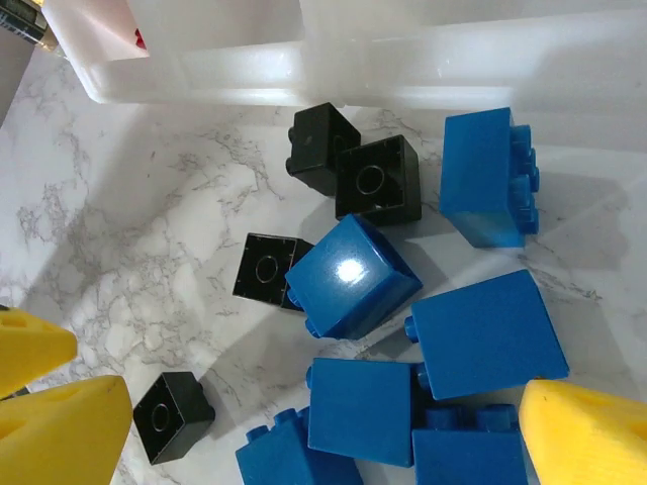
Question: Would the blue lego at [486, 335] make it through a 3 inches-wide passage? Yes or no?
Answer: Yes

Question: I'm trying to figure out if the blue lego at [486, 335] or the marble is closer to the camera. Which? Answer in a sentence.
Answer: Of the blue lego at [486, 335] and the marble, the lower depth value goes to the blue lego.

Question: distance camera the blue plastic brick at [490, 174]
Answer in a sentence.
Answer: In camera coordinates, the blue plastic brick at [490, 174] has a depth of 4.5 inches.

